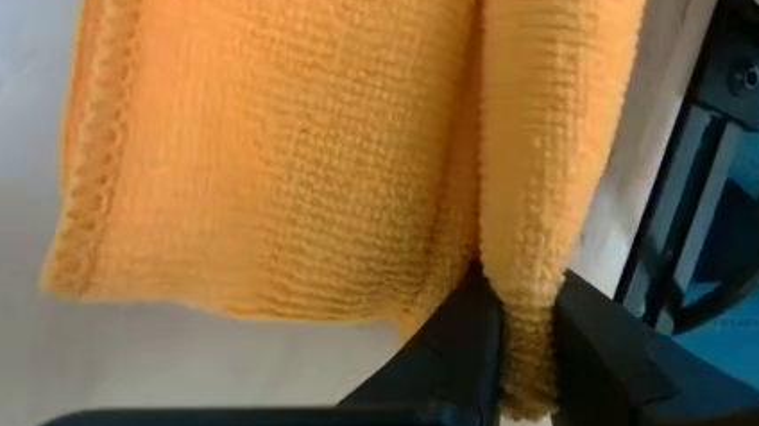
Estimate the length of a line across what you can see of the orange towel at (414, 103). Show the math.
Real size ≈ 8.4 cm
Opposite edges: (80, 37), (609, 142)
Size in the image = sqrt((609 - 80)^2 + (142 - 37)^2) = 539 px
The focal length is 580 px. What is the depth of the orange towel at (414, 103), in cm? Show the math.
Depth = focal length * real size / size in the image = 580 * 8.4 / 539 = 9.0 cm
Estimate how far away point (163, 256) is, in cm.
9.4
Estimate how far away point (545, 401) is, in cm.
8.9
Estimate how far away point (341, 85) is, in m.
0.099
